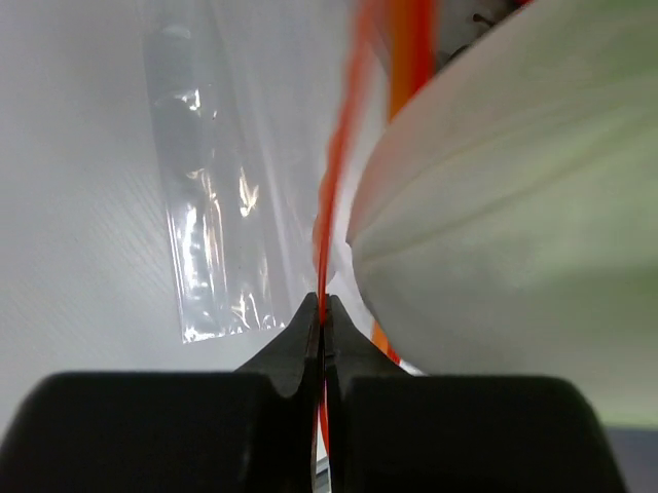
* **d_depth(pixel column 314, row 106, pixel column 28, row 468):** 24.7 cm.
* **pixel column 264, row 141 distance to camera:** 27.5 cm.
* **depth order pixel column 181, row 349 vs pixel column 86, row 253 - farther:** Pixel column 181, row 349.
